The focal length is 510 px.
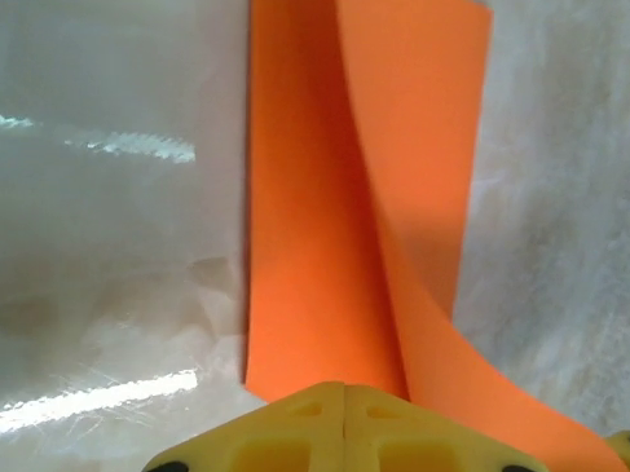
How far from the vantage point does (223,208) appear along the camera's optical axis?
0.365ft

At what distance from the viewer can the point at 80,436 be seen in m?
0.10

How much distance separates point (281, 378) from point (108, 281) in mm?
57

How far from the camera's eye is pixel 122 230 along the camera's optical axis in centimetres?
9.7

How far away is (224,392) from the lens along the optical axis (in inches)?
4.97

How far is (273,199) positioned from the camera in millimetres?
119

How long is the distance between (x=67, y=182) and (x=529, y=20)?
0.17m

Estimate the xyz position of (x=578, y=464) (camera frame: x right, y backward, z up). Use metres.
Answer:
(0.074, -0.138, -0.064)

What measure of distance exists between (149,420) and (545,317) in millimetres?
225

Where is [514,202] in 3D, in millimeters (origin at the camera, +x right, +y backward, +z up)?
(83, -208, 14)

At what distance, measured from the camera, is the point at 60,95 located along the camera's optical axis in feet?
0.28

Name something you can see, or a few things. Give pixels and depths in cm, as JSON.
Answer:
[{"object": "paper", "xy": [312, 234], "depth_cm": 13.0}]

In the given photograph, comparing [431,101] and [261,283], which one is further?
[431,101]

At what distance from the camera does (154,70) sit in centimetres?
9.3

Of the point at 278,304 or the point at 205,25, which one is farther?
the point at 278,304

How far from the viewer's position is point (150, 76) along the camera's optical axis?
0.09 m

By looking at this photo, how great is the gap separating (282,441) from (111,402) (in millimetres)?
50

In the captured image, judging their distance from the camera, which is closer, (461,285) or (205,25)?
(205,25)
